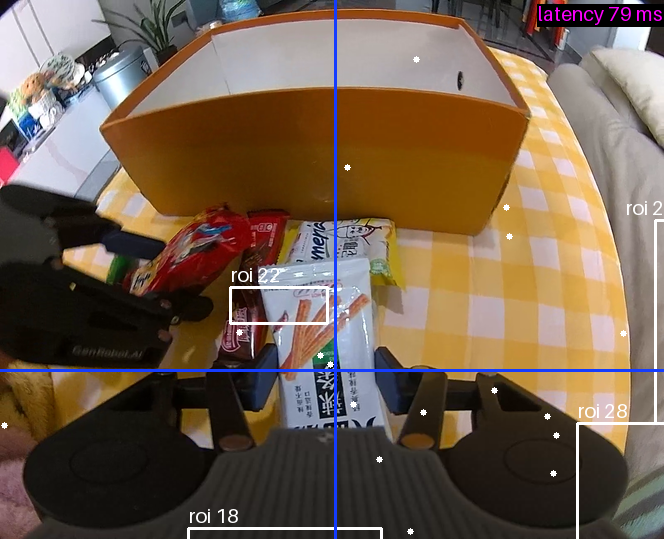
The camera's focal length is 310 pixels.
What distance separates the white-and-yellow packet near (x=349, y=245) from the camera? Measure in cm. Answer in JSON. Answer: {"value_cm": 20.2}
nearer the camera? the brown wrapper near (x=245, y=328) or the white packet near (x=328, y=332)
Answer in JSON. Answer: {"value": "white packet"}
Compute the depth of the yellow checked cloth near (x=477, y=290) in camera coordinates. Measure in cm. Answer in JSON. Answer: {"value_cm": 20.0}
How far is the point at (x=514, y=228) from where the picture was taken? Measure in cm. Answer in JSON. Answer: {"value_cm": 22.1}
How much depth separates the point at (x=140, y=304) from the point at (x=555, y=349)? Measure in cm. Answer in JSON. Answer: {"value_cm": 4.6}
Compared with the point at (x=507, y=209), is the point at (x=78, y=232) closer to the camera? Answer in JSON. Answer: {"value": true}
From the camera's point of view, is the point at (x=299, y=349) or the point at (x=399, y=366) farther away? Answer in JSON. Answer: {"value": "point at (x=299, y=349)"}
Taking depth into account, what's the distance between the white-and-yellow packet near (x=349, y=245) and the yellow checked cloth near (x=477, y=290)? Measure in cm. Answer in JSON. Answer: {"value_cm": 9.6}
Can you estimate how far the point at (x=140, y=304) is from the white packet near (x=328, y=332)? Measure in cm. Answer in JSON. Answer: {"value_cm": 8.9}
